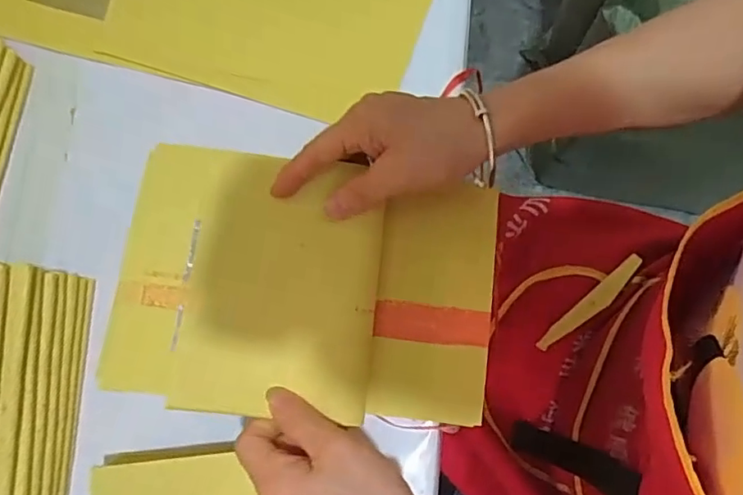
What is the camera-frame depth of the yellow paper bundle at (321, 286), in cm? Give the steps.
Edge pixels: (119, 273), (491, 316)
True size across the line of sight ≈ 23.0 cm
Apparent size = sqrt((491 - 119)^2 + (316 - 273)^2) = 374 px
Focal length ≈ 550 px
Distance = focal length * true size / apparent size = 550 * 23.0 / 374 = 33.8 cm
